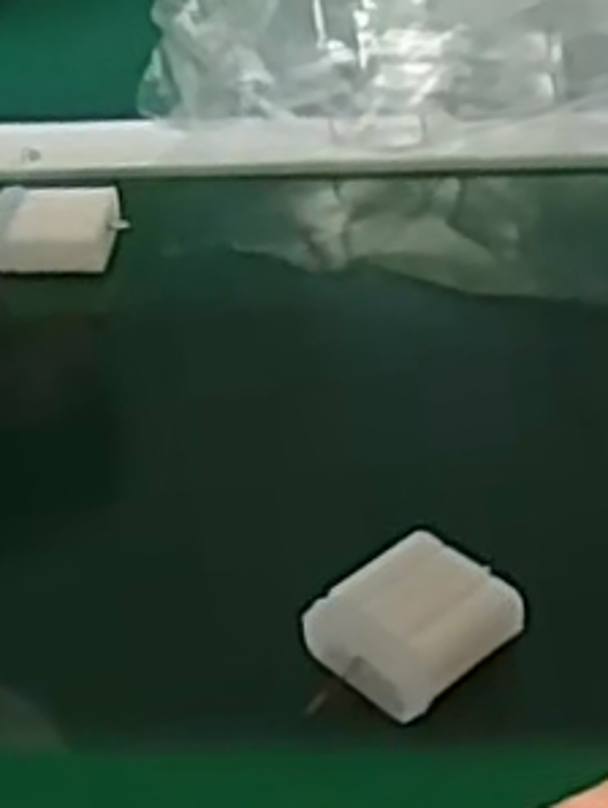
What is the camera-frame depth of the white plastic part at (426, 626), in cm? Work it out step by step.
Opposite edges: (346, 685), (488, 567)
Actual size across the line of sight ~ 5.1 cm
Apparent size = sqrt((488 - 346)**2 + (685 - 567)**2) = 185 px
Focal length ~ 1580 px
Distance = focal length * actual size / apparent size = 1580 * 5.1 / 185 = 43.6 cm
